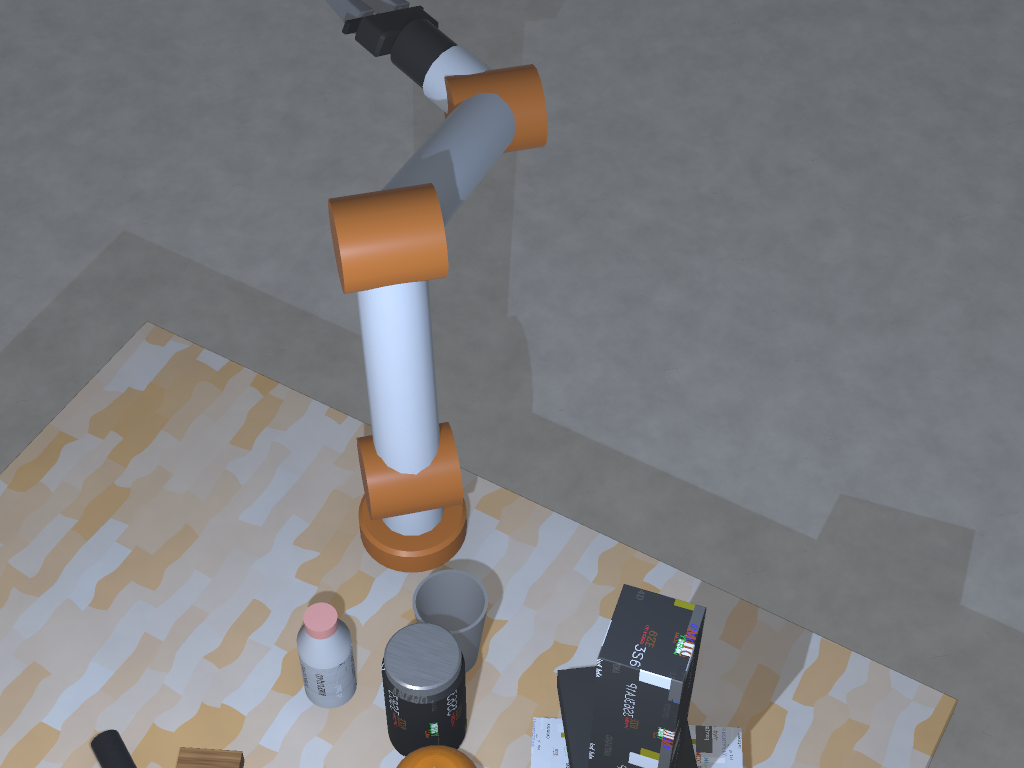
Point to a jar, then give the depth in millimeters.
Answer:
(424,688), 1431 millimeters

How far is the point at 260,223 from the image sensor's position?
2.859 metres

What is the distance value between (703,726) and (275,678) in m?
0.400

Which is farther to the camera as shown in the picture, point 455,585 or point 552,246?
point 552,246

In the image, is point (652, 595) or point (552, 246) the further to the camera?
point (552, 246)

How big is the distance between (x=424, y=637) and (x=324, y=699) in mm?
151

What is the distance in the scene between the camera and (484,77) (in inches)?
64.35

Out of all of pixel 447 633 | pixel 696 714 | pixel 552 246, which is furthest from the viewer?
pixel 552 246

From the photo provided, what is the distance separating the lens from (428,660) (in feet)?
4.747

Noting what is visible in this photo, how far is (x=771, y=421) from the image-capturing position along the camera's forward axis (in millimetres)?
2592

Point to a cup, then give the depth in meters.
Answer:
(454, 608), 1.590 meters

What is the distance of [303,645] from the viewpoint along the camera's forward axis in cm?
150.4

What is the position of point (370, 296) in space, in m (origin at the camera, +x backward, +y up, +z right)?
(-1.439, 0.074, -0.120)

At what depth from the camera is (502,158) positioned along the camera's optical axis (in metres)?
2.965

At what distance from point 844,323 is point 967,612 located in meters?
0.553

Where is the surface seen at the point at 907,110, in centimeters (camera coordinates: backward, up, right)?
(-305.2, 49.3, 71.3)

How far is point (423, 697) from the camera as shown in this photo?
4.732ft

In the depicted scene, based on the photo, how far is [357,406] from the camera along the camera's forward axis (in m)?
2.606

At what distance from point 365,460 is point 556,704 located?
288 millimetres
